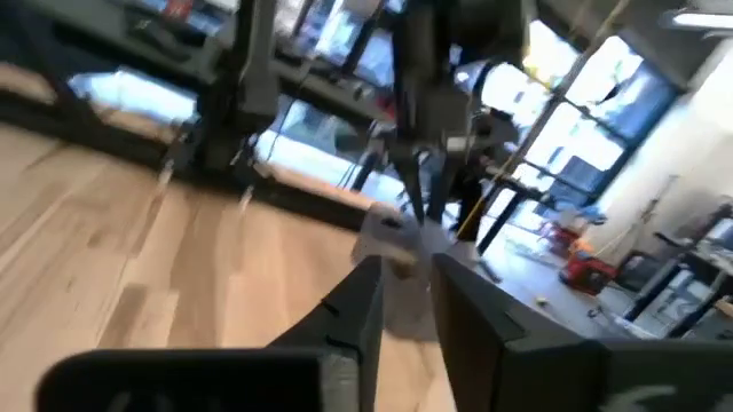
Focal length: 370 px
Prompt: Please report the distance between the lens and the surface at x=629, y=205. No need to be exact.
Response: 471 cm.

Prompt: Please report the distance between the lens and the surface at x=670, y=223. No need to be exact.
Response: 467 cm.

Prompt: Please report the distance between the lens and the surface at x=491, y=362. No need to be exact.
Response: 6 cm.

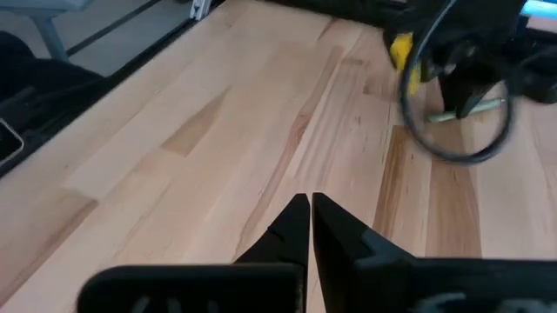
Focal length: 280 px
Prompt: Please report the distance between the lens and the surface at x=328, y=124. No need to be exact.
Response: 31 cm.

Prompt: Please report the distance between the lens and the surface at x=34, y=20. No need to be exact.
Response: 59 cm.

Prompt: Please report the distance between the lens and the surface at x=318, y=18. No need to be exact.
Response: 46 cm.

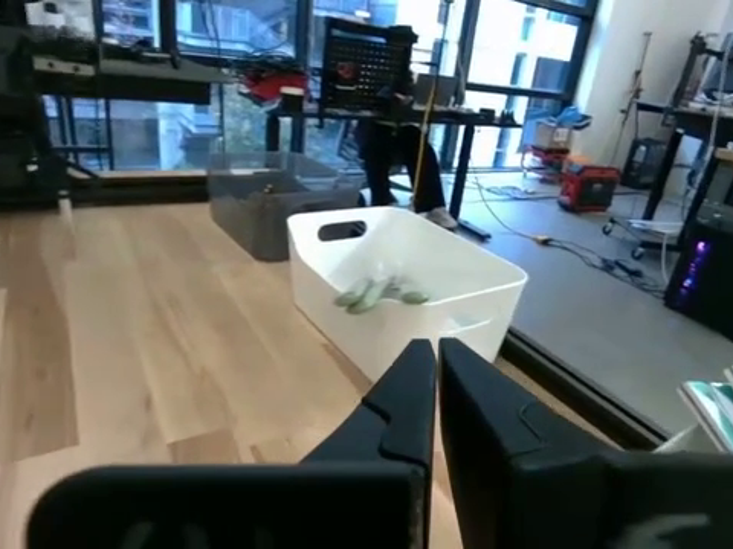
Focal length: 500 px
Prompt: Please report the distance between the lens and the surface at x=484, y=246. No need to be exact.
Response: 315 cm.

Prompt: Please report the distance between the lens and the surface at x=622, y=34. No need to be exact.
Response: 471 cm.

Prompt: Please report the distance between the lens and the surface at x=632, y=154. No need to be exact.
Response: 502 cm.

